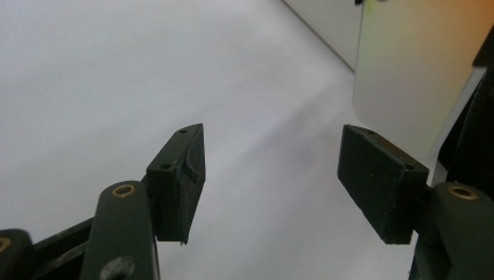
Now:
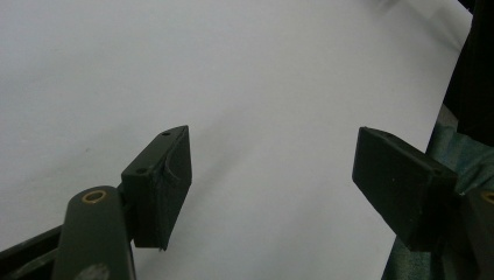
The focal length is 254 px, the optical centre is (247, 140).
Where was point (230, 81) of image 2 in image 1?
[231, 190]
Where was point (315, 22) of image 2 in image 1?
[313, 115]
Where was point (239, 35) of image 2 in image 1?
[241, 137]
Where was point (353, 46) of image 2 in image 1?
hidden
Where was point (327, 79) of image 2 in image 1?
[324, 178]
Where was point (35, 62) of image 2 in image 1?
[41, 188]
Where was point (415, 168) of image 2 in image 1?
on the gripper
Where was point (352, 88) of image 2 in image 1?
hidden
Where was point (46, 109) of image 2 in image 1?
hidden
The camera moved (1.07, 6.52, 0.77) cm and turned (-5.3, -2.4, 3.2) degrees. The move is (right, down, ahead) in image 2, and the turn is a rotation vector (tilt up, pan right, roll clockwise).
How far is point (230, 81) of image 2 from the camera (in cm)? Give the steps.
Same point in image 1: (231, 190)
Lens distortion: small
Corrected for the turn = (231, 190) rotated by (5.3, 2.4, -3.2) degrees = (244, 166)
Shift in y = 166 - 81 = 85 px
Pixels from centre = 166 - 140 = 26 px
Depth = (focal length * move down - pixels from centre * move ahead) / shift = (254 * 6.52 - 26 * 0.77) / 85 = (1656.08 - 20.02) / 85 = 1636.06 / 85 = 19.2 cm
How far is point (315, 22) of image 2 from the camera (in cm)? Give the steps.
Same point in image 1: (313, 115)
Lens distortion: small
Corrected for the turn = (313, 115) rotated by (5.3, 2.4, -3.2) degrees = (323, 86)
Shift in y = 86 - 22 = 64 px
Pixels from centre = 86 - 140 = -54 px
Depth = (focal length * move down - pixels from centre * move ahead) / shift = (254 * 6.52 - (-54) * 0.77) / 64 = (1656.08 - (-41.58)) / 64 = 1697.66 / 64 = 26.5 cm
